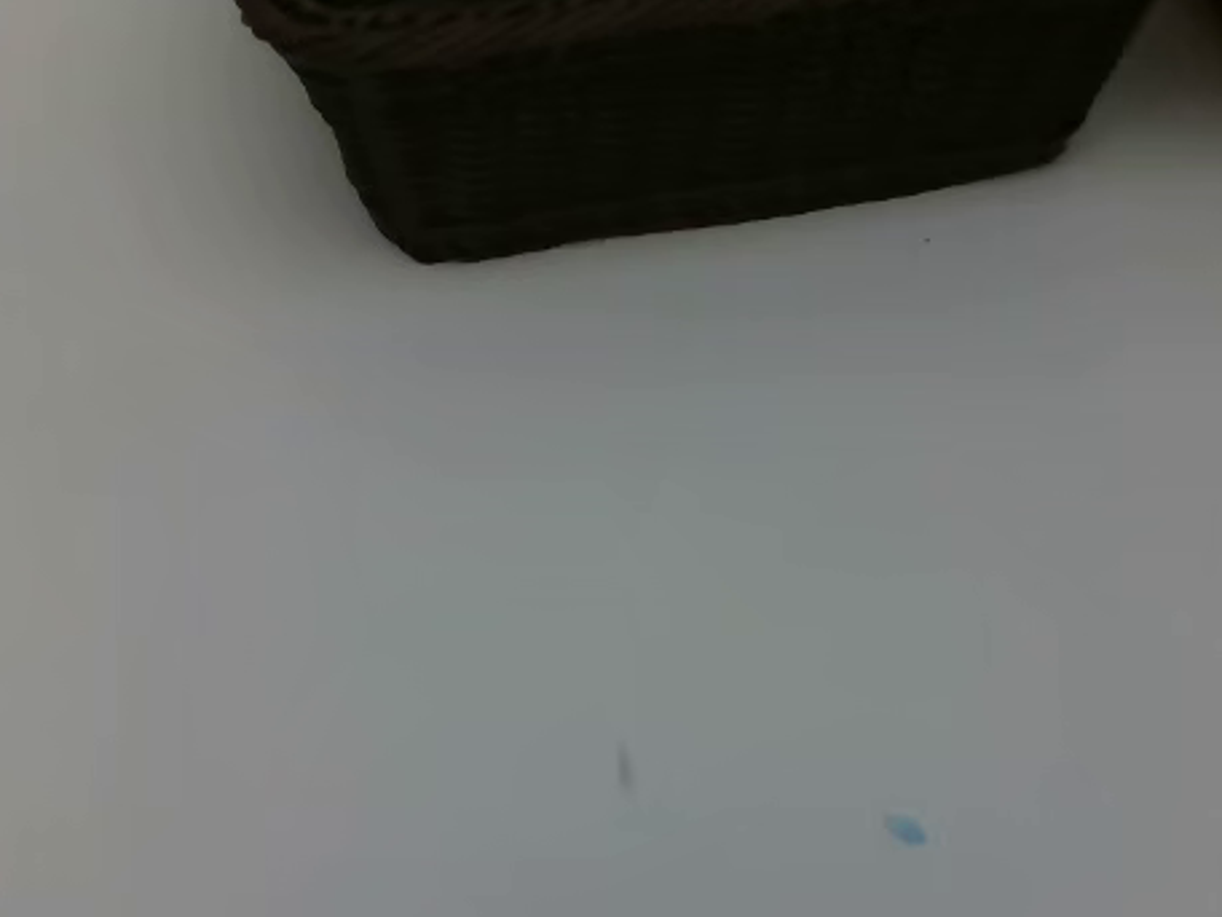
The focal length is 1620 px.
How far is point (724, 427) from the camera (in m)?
0.467
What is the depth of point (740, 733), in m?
0.402
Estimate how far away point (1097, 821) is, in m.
0.390
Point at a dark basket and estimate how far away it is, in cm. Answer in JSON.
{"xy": [687, 111], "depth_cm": 45.5}
